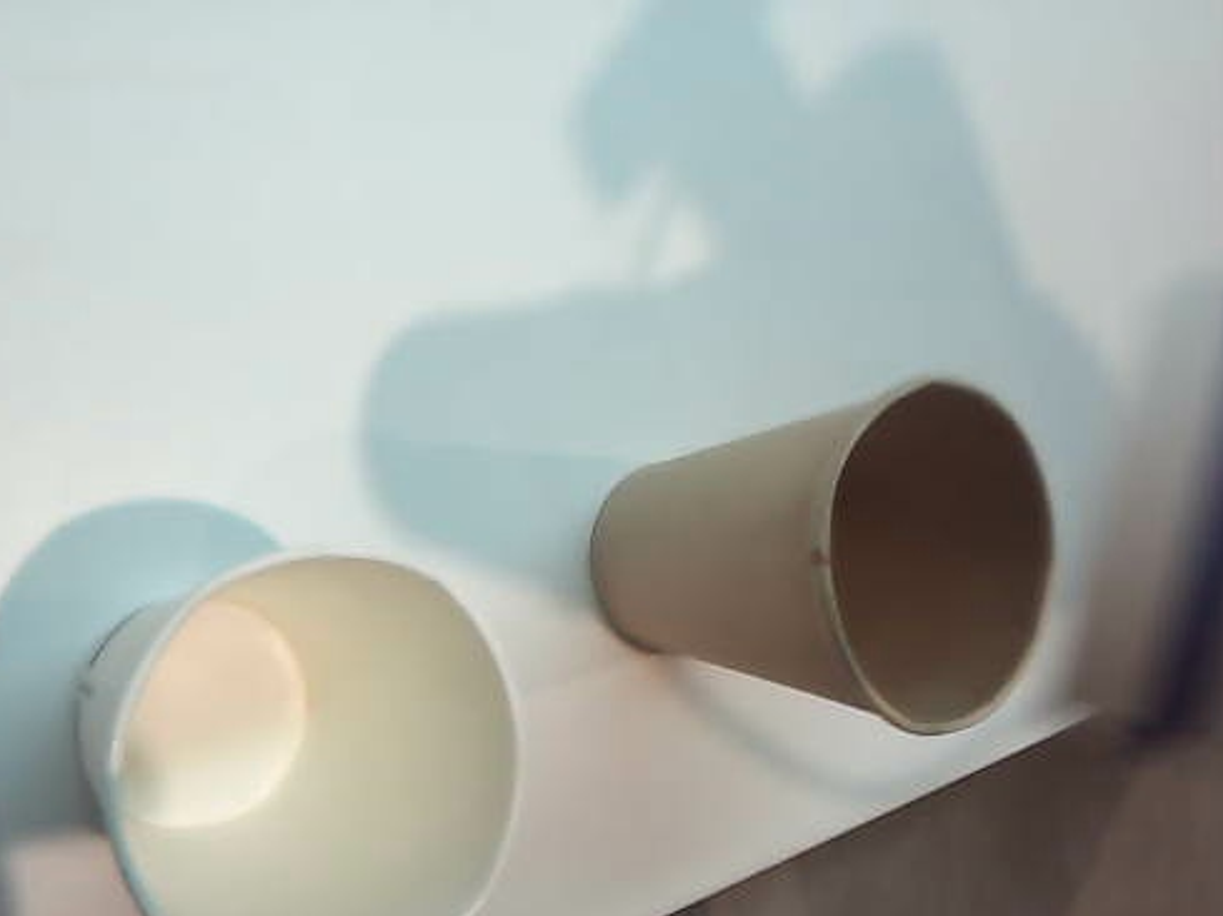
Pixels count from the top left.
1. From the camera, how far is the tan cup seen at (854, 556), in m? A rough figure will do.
0.30 m
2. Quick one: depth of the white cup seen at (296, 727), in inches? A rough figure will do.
11 in
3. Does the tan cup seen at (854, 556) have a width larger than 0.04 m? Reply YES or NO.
YES
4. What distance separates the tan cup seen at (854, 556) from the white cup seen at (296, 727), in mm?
152 mm
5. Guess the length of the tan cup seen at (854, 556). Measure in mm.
100 mm
